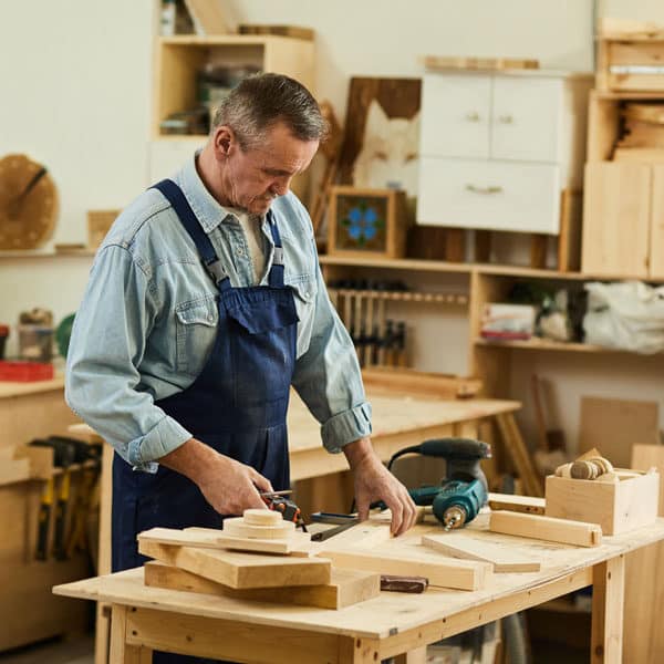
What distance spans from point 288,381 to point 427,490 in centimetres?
43

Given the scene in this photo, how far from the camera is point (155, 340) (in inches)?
189

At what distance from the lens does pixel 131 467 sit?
4914mm

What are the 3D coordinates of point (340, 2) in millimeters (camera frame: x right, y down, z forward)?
(37, -1463, 10455)

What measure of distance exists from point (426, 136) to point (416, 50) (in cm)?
74

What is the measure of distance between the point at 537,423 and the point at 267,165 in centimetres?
546

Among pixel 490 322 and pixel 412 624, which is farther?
pixel 490 322

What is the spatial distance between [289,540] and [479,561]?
579 mm

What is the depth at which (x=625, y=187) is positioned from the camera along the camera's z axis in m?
9.20

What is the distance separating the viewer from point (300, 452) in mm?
7106

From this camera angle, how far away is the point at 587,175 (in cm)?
929

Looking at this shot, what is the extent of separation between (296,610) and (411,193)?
6528 mm

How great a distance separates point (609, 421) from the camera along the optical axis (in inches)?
388

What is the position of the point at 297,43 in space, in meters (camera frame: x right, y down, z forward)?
(-0.15, -1.26, 10.27)

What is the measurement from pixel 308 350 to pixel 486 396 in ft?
14.8

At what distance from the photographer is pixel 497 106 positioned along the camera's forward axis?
9.46 metres

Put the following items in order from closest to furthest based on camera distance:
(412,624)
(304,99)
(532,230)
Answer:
(412,624), (304,99), (532,230)

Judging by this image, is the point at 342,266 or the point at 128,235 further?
the point at 342,266

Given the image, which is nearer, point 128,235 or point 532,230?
point 128,235

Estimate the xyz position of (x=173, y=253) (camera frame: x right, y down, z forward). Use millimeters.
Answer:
(-324, -159, 4797)

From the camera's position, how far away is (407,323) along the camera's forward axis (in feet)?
34.3

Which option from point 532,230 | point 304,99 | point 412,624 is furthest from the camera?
point 532,230

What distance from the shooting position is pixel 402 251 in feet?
33.2
